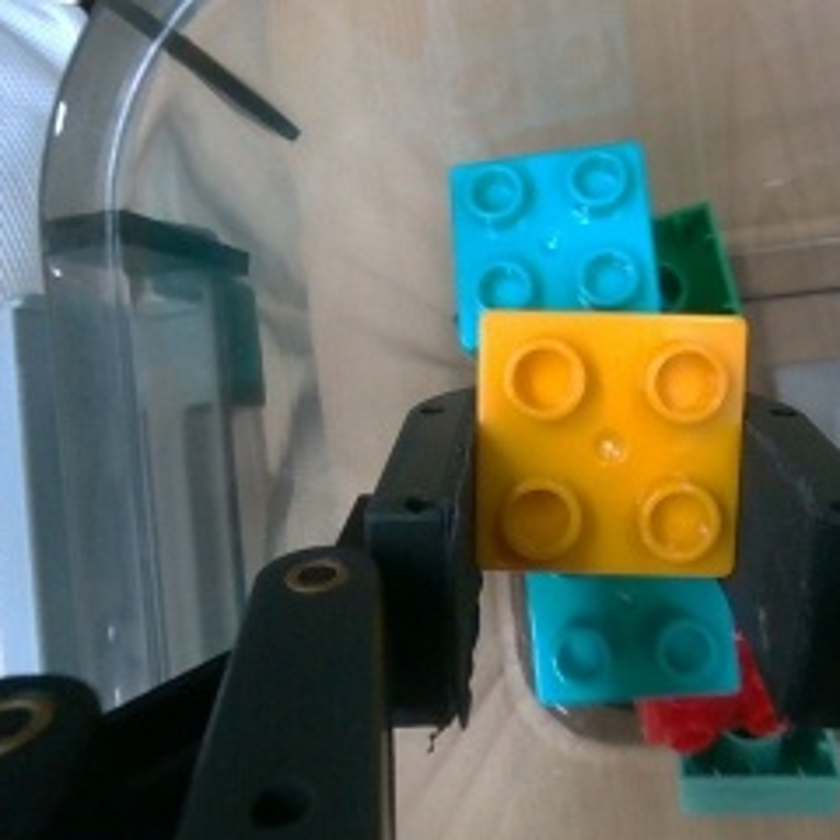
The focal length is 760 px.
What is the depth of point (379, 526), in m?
0.074
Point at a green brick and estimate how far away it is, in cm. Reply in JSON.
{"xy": [698, 264], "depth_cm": 16.5}
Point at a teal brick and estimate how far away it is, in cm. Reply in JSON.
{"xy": [554, 225], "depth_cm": 12.0}
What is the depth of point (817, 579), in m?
0.074
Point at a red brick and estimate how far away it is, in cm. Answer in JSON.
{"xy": [701, 715], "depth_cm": 14.5}
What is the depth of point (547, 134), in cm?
19.8
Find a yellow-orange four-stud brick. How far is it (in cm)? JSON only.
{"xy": [610, 439], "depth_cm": 9.3}
